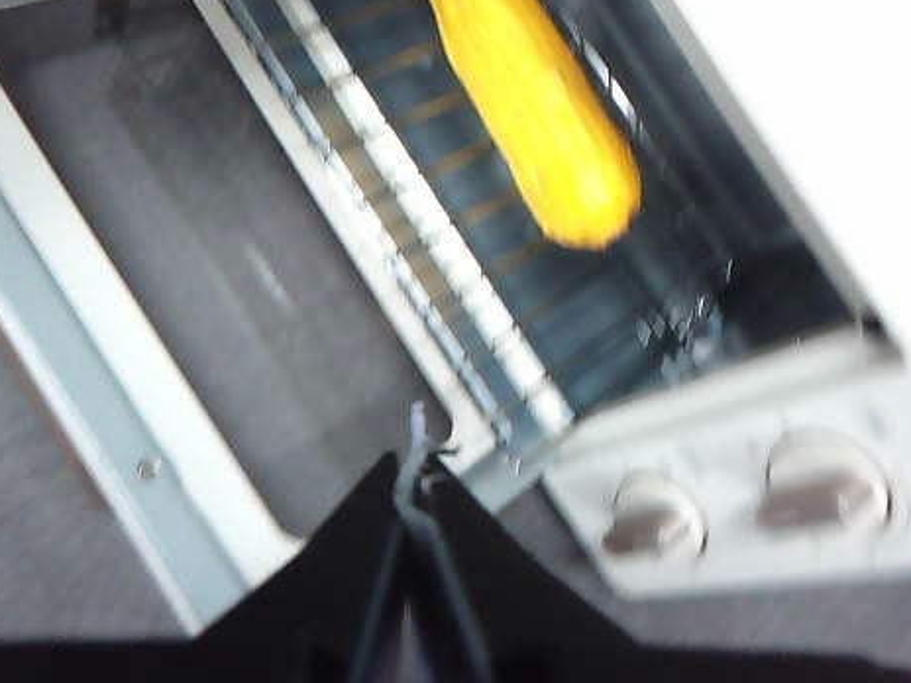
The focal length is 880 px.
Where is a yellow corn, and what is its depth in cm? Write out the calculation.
Pixel: (568, 157)
Edges: (482, 117), (580, 64)
Apparent size = sqrt((580 - 482)**2 + (117 - 64)**2) = 111 px
True size ~ 4.5 cm
Distance from the camera = focal length * true size / apparent size = 880 * 4.5 / 111 = 35.7 cm
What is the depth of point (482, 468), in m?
0.363
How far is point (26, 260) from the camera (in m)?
0.296
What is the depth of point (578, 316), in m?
0.385
